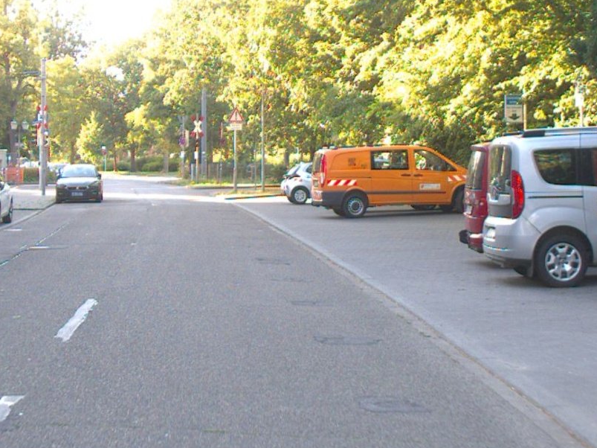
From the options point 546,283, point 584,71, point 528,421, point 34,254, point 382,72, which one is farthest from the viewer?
point 382,72

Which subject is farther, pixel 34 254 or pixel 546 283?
pixel 34 254

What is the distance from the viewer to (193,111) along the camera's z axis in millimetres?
74184

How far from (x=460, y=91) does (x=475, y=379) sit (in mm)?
28624

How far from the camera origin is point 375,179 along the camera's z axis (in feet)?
113

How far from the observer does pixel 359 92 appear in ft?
141

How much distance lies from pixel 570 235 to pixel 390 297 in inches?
96.8

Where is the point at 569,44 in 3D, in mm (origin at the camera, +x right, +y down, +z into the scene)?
(5747, -3630, 25637)

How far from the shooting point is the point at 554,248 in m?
15.0

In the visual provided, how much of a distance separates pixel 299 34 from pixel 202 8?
13457mm

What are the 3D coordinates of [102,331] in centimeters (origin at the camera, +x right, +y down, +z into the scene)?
(-180, 93, 1095)

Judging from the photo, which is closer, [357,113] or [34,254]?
[34,254]

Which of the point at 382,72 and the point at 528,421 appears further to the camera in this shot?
the point at 382,72

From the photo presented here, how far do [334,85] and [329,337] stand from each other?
106ft

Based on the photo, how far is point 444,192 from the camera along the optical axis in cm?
3467

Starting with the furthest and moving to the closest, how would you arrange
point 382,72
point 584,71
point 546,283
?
point 382,72 > point 584,71 > point 546,283

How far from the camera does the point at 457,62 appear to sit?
32.3 meters

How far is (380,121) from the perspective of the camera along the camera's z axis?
141 ft

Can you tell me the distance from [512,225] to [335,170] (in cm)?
1919

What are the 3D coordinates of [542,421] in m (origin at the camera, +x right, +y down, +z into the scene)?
(1.49, 1.15, 7.52)

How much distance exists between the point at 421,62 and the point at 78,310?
24.7 m

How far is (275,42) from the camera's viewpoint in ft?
165

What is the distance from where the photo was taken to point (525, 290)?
14396 mm
